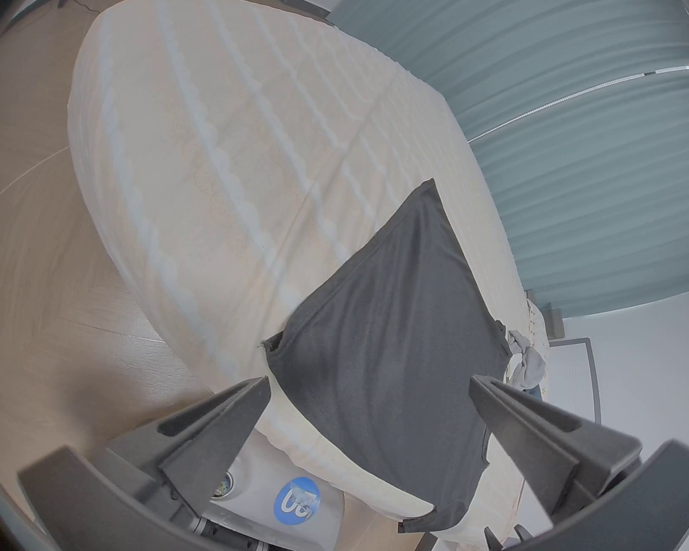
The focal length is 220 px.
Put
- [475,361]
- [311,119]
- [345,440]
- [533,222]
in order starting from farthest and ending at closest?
[533,222], [475,361], [311,119], [345,440]

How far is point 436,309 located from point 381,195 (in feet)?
0.64

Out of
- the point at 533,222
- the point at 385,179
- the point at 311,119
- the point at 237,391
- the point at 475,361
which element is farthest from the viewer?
the point at 533,222

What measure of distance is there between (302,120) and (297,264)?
18.1cm

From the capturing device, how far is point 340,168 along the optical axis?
0.839 ft

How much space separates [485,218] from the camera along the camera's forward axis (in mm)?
773

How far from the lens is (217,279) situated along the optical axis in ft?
0.50

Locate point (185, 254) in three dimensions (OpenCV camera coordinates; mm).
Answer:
(-116, -15, 141)

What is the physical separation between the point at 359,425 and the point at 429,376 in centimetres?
13.8

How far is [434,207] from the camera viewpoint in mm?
403

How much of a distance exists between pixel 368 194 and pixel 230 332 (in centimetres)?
23.1

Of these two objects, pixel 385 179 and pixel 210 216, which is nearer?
pixel 210 216

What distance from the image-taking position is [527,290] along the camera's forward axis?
60.32 inches

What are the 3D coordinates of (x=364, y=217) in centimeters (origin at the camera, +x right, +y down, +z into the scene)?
(2.4, -7.2, 26.8)

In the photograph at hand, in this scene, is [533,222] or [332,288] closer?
[332,288]

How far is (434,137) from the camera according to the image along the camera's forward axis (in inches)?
22.17

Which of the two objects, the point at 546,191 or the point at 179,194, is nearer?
the point at 179,194

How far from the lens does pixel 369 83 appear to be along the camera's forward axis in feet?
1.22

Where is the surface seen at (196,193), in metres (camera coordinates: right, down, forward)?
(-0.116, -0.063, 0.147)

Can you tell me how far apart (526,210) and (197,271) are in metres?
1.81

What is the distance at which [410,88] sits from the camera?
0.56 m

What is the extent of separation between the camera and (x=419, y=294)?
0.30 m

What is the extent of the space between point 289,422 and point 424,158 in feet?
1.80
